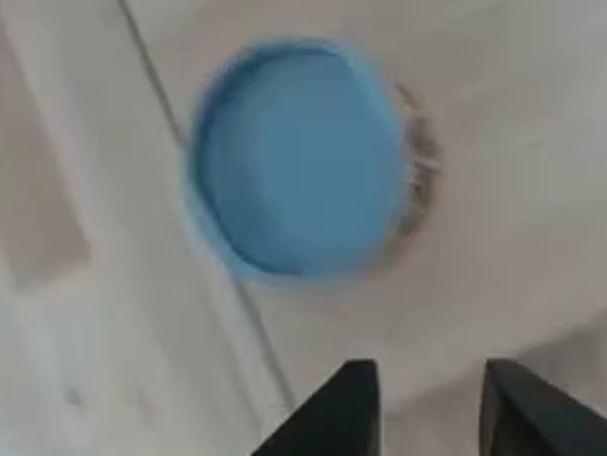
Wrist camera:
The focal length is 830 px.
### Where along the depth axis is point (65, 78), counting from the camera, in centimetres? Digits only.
34.9

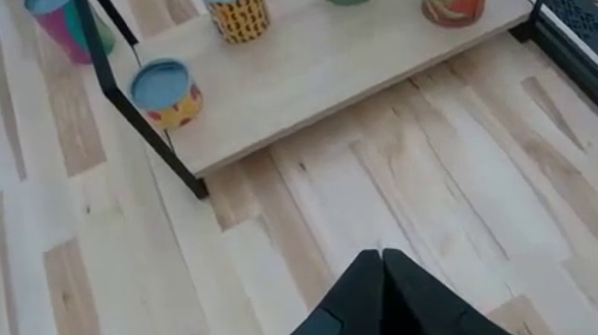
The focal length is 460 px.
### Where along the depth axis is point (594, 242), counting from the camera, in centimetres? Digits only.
39.0

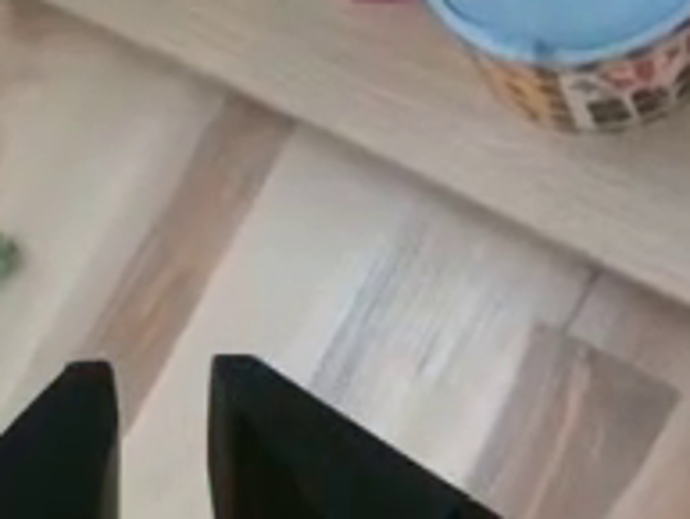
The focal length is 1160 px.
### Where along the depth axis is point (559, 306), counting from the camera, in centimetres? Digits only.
34.6

